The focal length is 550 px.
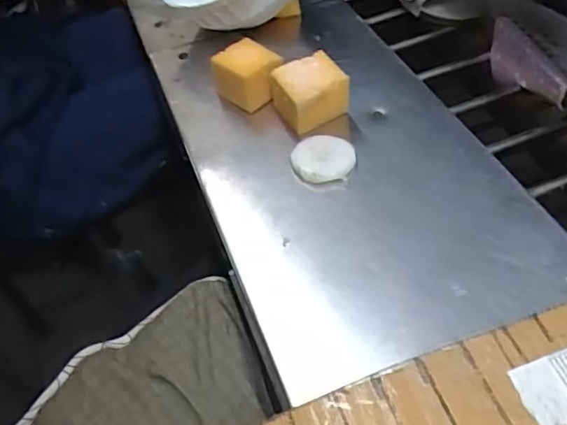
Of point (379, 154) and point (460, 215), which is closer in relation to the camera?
point (460, 215)

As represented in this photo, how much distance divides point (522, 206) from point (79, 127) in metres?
0.50

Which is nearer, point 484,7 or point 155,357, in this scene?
point 155,357

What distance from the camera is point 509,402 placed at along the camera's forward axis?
334mm

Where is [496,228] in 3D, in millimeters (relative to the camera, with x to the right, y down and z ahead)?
(161, 12, 416)

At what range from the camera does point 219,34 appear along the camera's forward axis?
1.993 feet

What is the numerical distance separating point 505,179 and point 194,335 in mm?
301

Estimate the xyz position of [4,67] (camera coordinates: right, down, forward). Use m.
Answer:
(-0.319, -0.166, 0.631)

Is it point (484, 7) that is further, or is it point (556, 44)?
point (484, 7)

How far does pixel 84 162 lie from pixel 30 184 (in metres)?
0.07

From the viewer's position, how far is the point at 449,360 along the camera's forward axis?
35.2cm

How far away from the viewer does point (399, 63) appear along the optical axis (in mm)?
561

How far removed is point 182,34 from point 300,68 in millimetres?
199

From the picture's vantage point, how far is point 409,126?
1.665 feet

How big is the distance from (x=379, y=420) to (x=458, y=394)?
0.169ft

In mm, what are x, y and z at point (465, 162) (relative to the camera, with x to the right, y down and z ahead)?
(153, -42, 465)

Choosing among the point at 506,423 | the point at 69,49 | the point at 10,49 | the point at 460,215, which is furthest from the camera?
the point at 69,49

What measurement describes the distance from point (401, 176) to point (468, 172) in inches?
2.16

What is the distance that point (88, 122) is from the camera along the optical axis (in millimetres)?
674

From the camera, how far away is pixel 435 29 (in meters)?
0.68

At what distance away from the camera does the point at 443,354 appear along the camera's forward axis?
354mm

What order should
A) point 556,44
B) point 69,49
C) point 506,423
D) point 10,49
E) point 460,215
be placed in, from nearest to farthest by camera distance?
point 506,423 → point 460,215 → point 556,44 → point 10,49 → point 69,49

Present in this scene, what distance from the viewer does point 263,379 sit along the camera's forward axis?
48.7 cm
